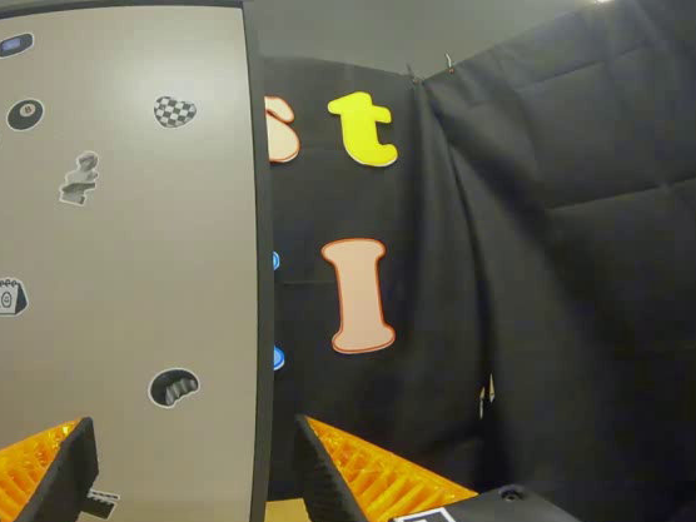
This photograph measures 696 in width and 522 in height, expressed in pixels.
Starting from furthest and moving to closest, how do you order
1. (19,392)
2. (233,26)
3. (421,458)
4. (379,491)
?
(421,458) → (233,26) → (19,392) → (379,491)

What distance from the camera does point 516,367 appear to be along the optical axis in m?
0.980

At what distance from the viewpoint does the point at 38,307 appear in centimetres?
28.6

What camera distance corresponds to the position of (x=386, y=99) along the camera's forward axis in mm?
1256

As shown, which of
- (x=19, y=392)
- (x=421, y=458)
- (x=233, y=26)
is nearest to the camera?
(x=19, y=392)

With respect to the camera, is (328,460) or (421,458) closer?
(328,460)

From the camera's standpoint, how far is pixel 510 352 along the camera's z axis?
39.46 inches

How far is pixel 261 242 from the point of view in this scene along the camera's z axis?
1.260 ft

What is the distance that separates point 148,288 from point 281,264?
57.2 cm

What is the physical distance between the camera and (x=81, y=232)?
12.36 inches

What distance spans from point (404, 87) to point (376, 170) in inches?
18.20

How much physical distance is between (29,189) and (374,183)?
0.917m

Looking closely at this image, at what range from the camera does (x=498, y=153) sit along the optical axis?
1.126 meters

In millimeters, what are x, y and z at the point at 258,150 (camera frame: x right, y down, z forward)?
(-87, -129, 396)

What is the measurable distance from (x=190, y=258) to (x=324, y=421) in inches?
26.91

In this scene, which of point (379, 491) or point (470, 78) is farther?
point (470, 78)

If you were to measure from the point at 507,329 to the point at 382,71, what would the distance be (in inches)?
40.26

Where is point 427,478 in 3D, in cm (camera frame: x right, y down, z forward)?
(3.1, 7.3, 10.7)

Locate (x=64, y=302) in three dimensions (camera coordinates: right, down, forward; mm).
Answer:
(-255, 45, 299)

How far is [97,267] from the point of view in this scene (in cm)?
31.7

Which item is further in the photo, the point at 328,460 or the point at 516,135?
the point at 516,135

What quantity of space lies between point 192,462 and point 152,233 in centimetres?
26.4

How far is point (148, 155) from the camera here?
13.80 inches
